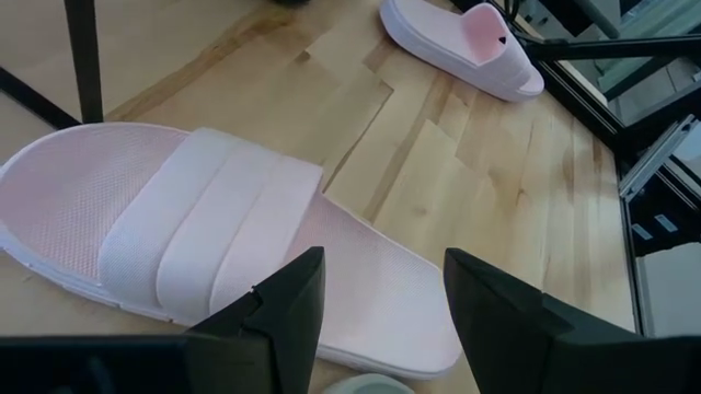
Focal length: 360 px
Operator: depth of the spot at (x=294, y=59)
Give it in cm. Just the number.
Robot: 30.6
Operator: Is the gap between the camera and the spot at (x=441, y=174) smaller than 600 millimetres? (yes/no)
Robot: yes
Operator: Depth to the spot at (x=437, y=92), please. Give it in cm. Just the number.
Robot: 39.8
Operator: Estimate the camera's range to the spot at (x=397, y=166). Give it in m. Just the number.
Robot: 0.310
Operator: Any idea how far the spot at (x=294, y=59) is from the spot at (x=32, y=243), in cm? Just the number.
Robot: 22.8
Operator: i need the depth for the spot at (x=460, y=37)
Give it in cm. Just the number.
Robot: 42.9
